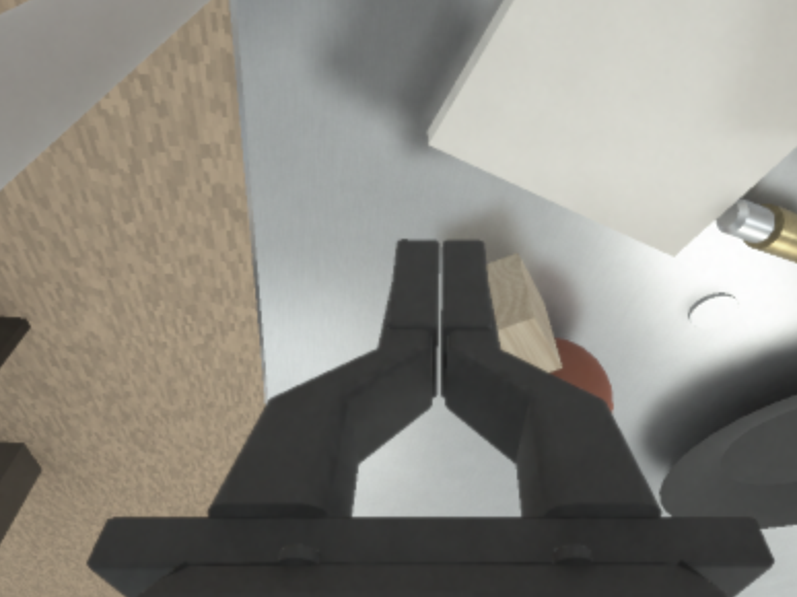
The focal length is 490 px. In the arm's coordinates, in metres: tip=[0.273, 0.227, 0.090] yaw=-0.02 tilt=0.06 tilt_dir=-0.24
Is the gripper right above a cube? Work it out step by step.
Cube: pixel (522, 315)
Where the gripper would land: (434, 186)
Gap right in the image ~ 0.025 m
Gap up in the image ~ -0.029 m
Image right, in the arm's axes = (cos(yaw), sin(yaw)) = (cos(-0.02), sin(-0.02)) = (1.000, -0.020)
Image up, in the arm's axes = (-sin(yaw), cos(yaw)) = (0.020, 1.000)
Move = gap right * image right + gap up * image up = 0.025 * (1.000, -0.020) + (-0.029) * (0.020, 1.000) = (0.024, -0.030) m
New position = tip + move = (0.273, 0.227) + (0.024, -0.030) = (0.297, 0.197) m
Length of the move = sqrt(0.024**2 + (-0.030)**2) = 0.038 m
Lined up (within 0.02 m)? 0.038 >= 0.02, so no
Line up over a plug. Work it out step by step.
Plug: pixel (779, 231)
Where the gripper would land: (434, 186)
Gap right in the image ~ 0.102 m
Gap up in the image ~ -0.009 m
Image right, in the arm's axes = (cos(yaw), sin(yaw)) = (cos(-0.02), sin(-0.02)) = (1.000, -0.020)
Image up, in the arm's axes = (-sin(yaw), cos(yaw)) = (0.020, 1.000)
Move = gap right * image right + gap up * image up = 0.102 * (1.000, -0.020) + (-0.009) * (0.020, 1.000) = (0.102, -0.011) m
New position = tip + move = (0.273, 0.227) + (0.102, -0.011) = (0.375, 0.216) m
Length of the move = sqrt(0.102**2 + (-0.011)**2) = 0.103 m
Already lined up (within 0.02 m)? 0.103 >= 0.02, so no
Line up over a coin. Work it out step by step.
Coin: pixel (713, 309)
Where the gripper would land: (434, 186)
Gap right in the image ~ 0.105 m
Gap up in the image ~ -0.057 m
Image right, in the arm's axes = (cos(yaw), sin(yaw)) = (cos(-0.02), sin(-0.02)) = (1.000, -0.020)
Image up, in the arm's axes = (-sin(yaw), cos(yaw)) = (0.020, 1.000)
Move = gap right * image right + gap up * image up = 0.105 * (1.000, -0.020) + (-0.057) * (0.020, 1.000) = (0.104, -0.059) m
New position = tip + move = (0.273, 0.227) + (0.104, -0.059) = (0.377, 0.168) m
Length of the move = sqrt(0.104**2 + (-0.059)**2) = 0.120 m
Already lined up (within 0.02 m)? 0.120 >= 0.02, so no
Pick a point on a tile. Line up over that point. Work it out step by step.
Tile: pixel (686, 31)
Where the gripper would land: (434, 186)
Gap right in the image ~ 0.057 m
Gap up in the image ~ 0.047 m
Image right, in the arm's axes = (cos(yaw), sin(yaw)) = (cos(-0.02), sin(-0.02)) = (1.000, -0.020)
Image up, in the arm's axes = (-sin(yaw), cos(yaw)) = (0.020, 1.000)
Move = gap right * image right + gap up * image up = 0.057 * (1.000, -0.020) + 0.047 * (0.020, 1.000) = (0.058, 0.046) m
New position = tip + move = (0.273, 0.227) + (0.058, 0.046) = (0.331, 0.273) m
Length of the move = sqrt(0.058**2 + 0.046**2) = 0.074 m
Already lined up (within 0.02 m)? 0.074 >= 0.02, so no
